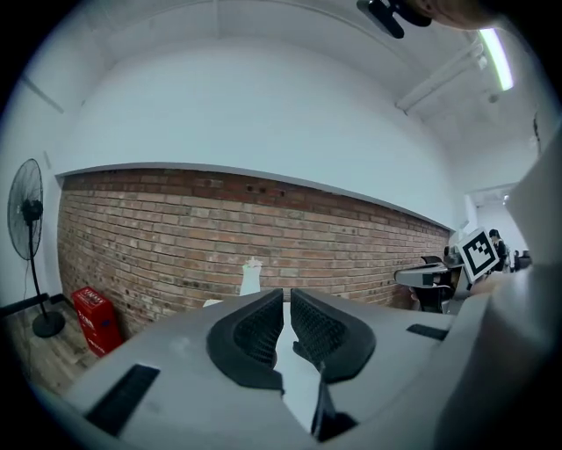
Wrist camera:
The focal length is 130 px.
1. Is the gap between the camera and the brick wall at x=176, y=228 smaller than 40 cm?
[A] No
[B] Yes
A
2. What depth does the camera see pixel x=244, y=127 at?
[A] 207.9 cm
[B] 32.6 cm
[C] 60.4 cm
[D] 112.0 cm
C
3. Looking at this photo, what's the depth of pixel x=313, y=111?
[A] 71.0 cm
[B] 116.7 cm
A
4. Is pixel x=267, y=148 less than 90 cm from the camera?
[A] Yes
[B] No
A
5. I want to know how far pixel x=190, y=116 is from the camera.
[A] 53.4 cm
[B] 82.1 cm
A
